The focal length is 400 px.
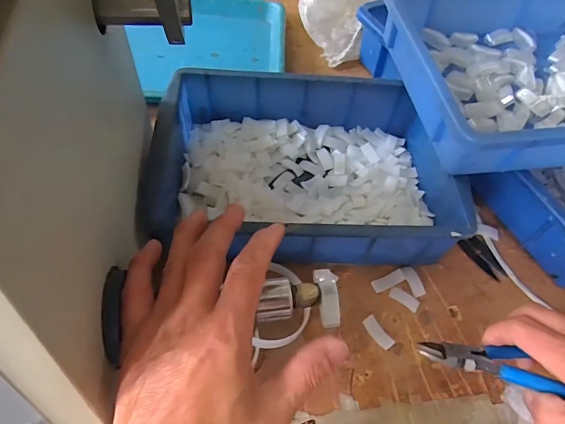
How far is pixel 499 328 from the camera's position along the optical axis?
0.297 metres

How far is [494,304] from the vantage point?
40.3cm

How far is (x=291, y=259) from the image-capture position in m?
0.398

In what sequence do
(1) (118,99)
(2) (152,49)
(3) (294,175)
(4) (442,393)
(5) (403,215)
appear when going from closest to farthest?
(1) (118,99)
(4) (442,393)
(5) (403,215)
(3) (294,175)
(2) (152,49)

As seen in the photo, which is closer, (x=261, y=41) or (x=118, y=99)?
(x=118, y=99)

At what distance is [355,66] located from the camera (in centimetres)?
59.2

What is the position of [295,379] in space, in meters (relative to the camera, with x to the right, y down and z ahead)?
(0.007, 0.091, 0.218)

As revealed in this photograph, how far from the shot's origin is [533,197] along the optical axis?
15.34 inches

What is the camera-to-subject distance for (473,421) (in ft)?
1.112

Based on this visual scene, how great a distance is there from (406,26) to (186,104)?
251 millimetres

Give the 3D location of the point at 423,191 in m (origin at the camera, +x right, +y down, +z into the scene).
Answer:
(0.154, -0.022, 0.437)

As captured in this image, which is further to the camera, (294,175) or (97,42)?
(294,175)

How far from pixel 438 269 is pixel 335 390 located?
0.553ft

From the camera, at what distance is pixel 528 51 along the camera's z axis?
48.6 centimetres

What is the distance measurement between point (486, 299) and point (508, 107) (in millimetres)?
201

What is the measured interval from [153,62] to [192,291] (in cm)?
43.4

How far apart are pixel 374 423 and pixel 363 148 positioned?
0.290 metres

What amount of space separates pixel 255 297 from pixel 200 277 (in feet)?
0.111

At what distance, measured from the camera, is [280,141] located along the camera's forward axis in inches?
18.56

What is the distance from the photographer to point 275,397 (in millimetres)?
211

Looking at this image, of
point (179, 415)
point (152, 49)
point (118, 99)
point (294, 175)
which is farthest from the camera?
point (152, 49)

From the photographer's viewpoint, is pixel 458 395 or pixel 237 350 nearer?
pixel 237 350

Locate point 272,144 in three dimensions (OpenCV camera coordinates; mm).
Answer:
(-12, -78, 465)
